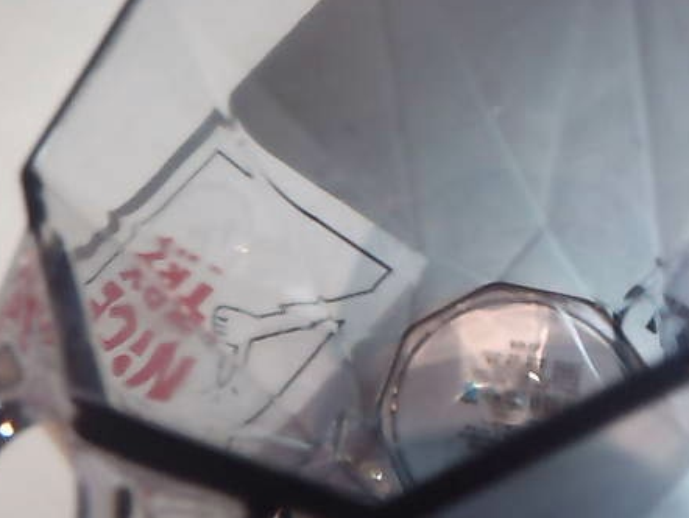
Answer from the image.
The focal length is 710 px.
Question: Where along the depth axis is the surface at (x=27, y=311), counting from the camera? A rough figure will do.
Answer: 9 in

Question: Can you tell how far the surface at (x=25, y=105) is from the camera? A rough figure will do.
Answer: 12 in

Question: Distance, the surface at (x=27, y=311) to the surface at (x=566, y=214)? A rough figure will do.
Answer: 7 in

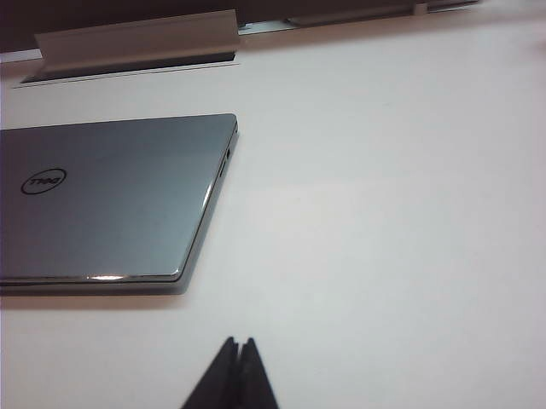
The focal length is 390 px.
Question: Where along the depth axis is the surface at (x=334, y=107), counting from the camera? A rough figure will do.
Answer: 18 in

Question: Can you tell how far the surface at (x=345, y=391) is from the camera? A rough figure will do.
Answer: 8 in

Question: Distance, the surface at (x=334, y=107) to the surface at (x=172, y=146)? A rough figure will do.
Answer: 7 in

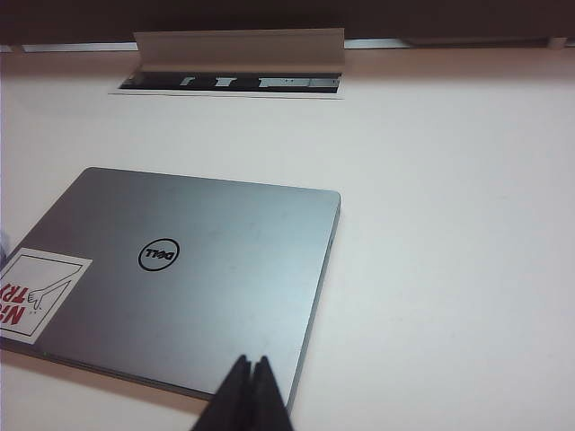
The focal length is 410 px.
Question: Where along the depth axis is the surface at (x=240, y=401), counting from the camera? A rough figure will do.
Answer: 3 in

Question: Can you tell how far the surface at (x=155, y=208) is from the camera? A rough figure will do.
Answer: 18 in

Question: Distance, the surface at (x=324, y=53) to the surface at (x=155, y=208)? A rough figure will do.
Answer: 15 in

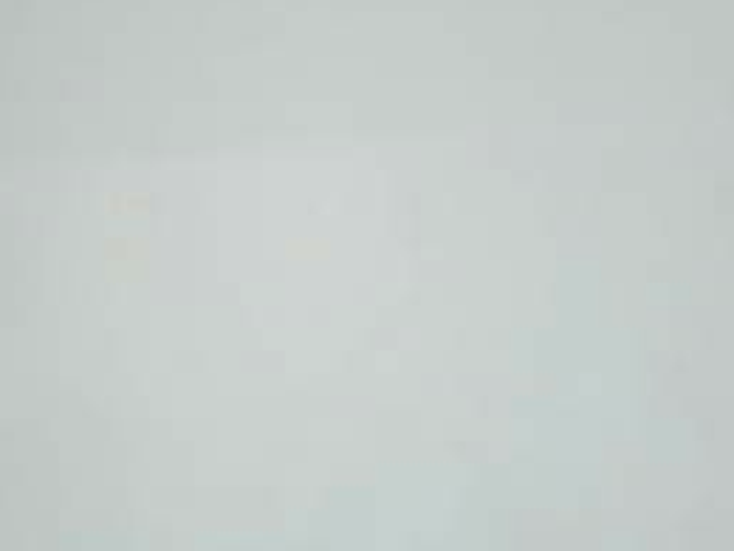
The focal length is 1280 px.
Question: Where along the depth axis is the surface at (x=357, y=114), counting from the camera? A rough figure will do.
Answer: 14 in

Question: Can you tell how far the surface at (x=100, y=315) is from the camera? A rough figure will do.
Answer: 12 in

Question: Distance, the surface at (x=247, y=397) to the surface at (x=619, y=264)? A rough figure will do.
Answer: 4 in

